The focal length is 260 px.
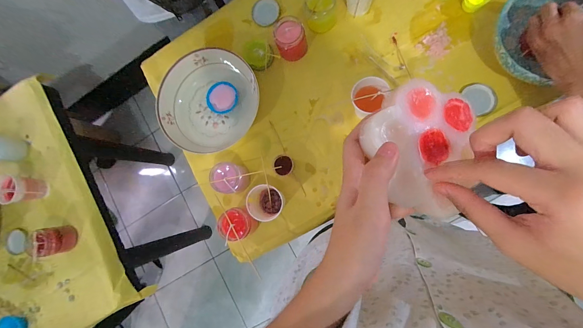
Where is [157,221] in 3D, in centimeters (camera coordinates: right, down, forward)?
(-81.2, 34.7, 157.3)

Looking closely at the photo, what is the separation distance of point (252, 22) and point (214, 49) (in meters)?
0.134

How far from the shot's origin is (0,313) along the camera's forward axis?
822 millimetres

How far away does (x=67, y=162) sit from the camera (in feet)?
2.498

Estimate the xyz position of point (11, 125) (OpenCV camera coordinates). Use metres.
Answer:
(-0.859, -0.117, 0.797)

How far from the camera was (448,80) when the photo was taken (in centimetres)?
56.8

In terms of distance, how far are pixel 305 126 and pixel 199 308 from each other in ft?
4.729

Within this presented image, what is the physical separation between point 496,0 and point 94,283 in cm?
121.1

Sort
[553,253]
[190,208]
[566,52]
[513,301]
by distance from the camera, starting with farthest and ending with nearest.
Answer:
[190,208], [566,52], [513,301], [553,253]

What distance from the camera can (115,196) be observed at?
5.502 feet

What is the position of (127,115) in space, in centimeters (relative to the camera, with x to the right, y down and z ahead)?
(-104.5, -30.7, 166.0)

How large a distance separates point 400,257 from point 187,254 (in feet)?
4.688

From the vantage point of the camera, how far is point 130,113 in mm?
1677

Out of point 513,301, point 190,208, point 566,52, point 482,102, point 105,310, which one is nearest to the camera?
point 513,301

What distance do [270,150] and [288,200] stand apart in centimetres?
12.7

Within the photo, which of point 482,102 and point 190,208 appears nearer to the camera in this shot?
point 482,102

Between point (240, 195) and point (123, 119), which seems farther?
point (123, 119)

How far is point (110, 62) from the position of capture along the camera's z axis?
1448 mm

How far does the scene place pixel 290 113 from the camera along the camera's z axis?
0.626 m

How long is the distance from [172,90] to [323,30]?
0.398m

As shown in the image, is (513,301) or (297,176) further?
(297,176)

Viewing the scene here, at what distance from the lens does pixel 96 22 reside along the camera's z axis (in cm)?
128.7

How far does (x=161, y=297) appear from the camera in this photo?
5.035 ft
